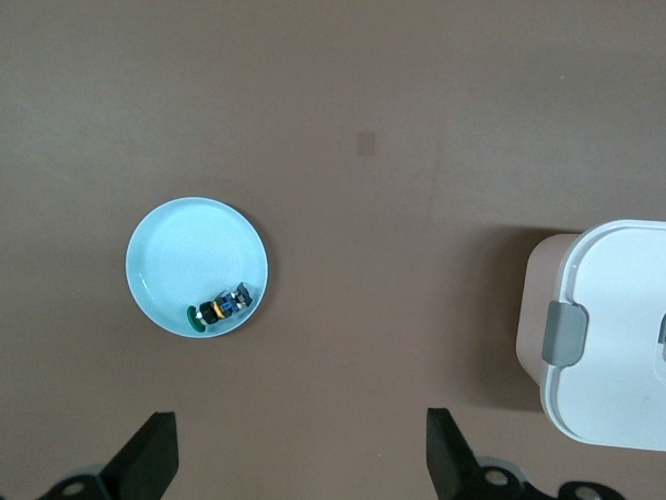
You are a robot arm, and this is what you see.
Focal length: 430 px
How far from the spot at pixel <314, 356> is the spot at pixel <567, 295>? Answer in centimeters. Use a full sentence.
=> The spot at pixel <567, 295> and the spot at pixel <314, 356> are 32.0 centimeters apart.
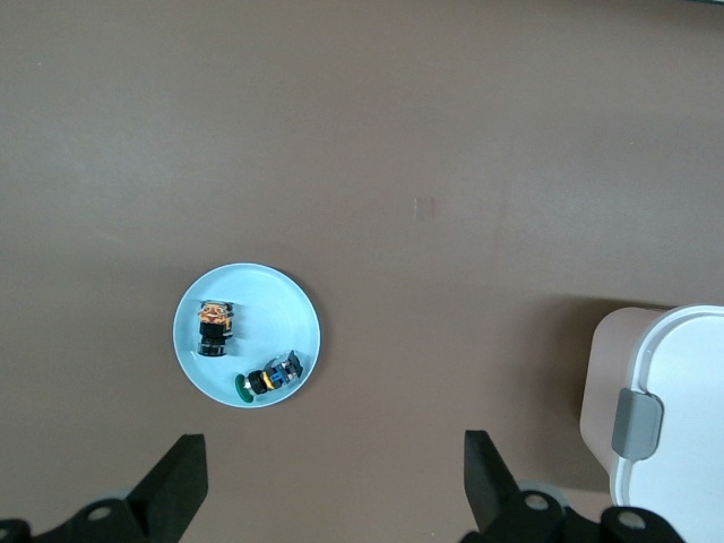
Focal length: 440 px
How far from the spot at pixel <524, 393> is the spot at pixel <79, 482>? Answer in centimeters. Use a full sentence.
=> The spot at pixel <79, 482> and the spot at pixel <524, 393> are 60.8 centimeters apart.
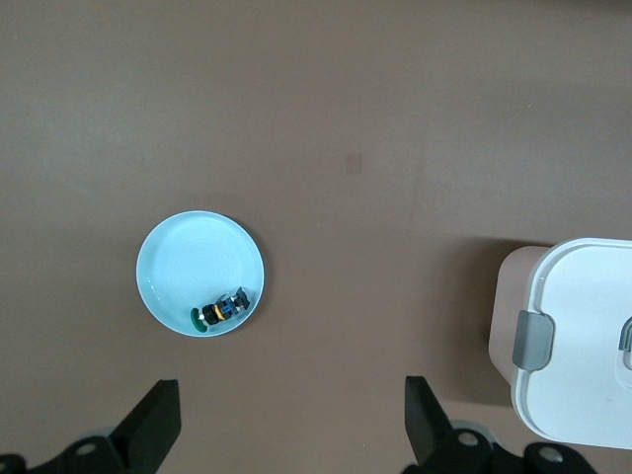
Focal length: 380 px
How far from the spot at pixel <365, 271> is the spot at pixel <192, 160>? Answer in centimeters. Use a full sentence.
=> The spot at pixel <192, 160> and the spot at pixel <365, 271> are 30.0 centimeters apart.
